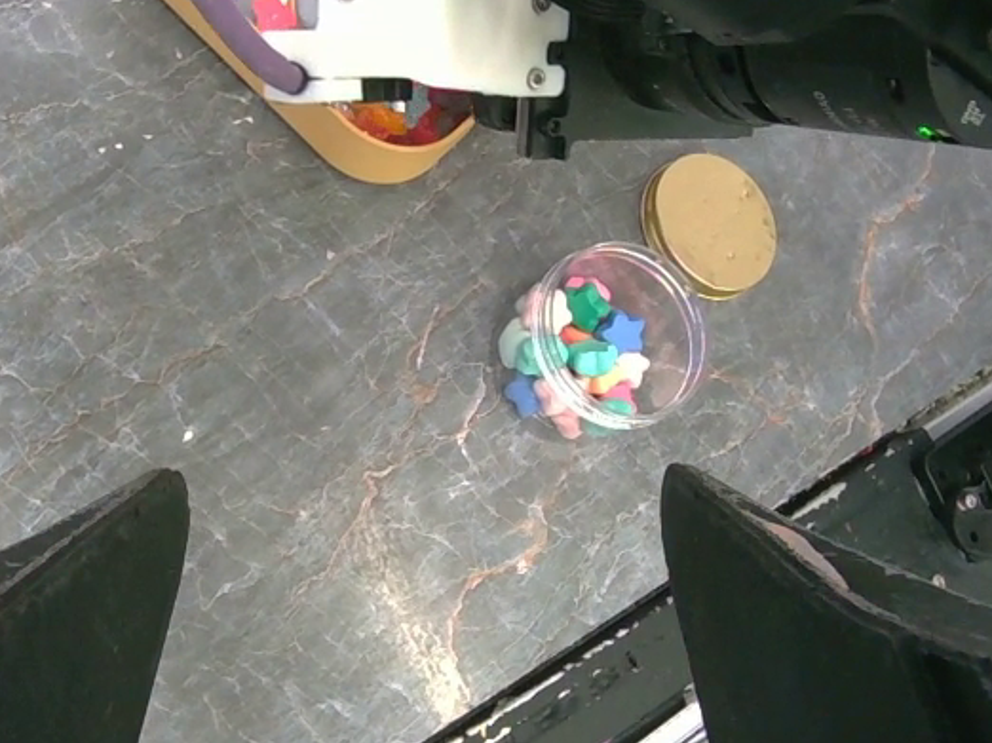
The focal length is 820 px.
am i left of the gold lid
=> Yes
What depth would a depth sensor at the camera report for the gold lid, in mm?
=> Approximately 456 mm
